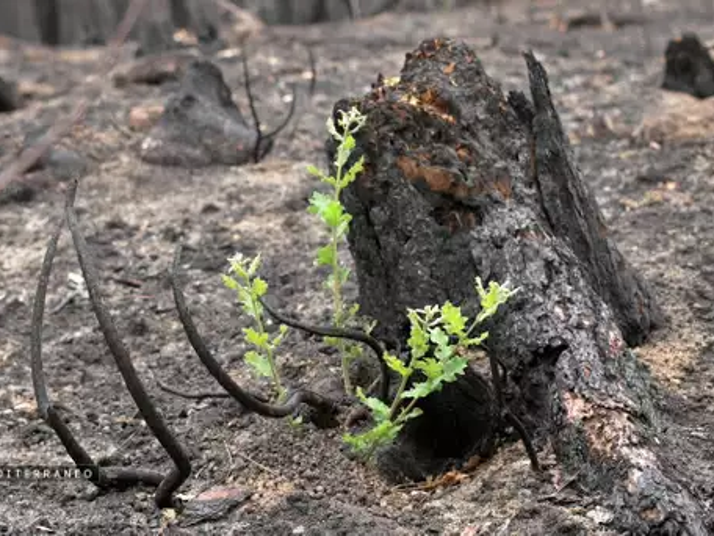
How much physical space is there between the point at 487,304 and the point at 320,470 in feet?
2.04

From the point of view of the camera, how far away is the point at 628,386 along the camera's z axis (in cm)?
262

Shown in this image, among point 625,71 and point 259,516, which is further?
point 625,71

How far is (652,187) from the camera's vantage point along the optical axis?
4.92 m

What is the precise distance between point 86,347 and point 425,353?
148 centimetres

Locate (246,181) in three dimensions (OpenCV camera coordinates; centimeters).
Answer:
(-50, -40, 525)

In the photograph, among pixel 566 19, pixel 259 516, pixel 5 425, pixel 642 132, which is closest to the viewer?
pixel 259 516

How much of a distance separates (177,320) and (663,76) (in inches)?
150

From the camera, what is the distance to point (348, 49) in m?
7.93

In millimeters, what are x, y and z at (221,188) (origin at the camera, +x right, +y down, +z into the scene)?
(-610, -356, 5167)

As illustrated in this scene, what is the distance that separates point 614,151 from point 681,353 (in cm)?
227

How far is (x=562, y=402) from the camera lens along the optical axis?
2.55 meters

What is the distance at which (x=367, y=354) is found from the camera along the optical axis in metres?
3.22

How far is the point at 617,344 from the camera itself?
272 centimetres

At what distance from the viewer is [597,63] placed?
23.4ft

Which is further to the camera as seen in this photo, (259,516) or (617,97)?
(617,97)

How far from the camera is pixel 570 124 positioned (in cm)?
584

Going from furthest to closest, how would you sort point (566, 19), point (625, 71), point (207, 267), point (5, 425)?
point (566, 19), point (625, 71), point (207, 267), point (5, 425)

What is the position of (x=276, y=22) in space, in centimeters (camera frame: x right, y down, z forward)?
(-69, -209, 977)

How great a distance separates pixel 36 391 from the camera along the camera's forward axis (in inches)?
94.9

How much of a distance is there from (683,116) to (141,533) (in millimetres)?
3805

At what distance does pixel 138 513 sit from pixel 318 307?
1.38 metres

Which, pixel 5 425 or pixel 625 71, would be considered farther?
pixel 625 71
